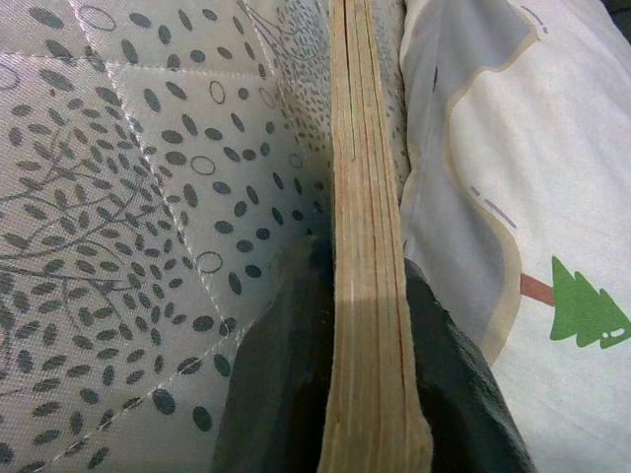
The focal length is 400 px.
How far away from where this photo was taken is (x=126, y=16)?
11.6cm

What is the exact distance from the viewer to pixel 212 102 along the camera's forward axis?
0.132 metres

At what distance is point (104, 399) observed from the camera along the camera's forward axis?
0.278ft

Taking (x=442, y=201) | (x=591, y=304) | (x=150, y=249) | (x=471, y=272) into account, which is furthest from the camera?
(x=442, y=201)

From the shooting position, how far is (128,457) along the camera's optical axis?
0.279 ft

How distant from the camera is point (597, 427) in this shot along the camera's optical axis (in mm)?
166

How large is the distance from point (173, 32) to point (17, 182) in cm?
7.1

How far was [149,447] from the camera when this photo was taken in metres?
0.088

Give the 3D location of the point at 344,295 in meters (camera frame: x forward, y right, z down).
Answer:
(0.065, 0.004, 0.010)

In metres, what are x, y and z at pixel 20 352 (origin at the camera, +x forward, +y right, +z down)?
(0.077, -0.057, 0.023)

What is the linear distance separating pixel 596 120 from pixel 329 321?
242 millimetres

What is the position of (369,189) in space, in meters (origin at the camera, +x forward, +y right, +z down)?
(0.078, 0.010, -0.009)

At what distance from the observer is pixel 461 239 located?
246 mm

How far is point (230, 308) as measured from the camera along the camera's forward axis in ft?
0.374

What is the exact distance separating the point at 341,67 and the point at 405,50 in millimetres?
287

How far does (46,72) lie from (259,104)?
7.0cm

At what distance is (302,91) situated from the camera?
0.180 meters

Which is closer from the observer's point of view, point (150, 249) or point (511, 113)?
point (150, 249)

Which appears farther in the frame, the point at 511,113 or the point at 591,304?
the point at 511,113

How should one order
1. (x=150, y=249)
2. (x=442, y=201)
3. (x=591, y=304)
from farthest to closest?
(x=442, y=201) → (x=591, y=304) → (x=150, y=249)

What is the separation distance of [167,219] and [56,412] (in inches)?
1.97

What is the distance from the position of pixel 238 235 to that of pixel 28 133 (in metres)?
0.057

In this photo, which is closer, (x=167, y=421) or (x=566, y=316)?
(x=167, y=421)
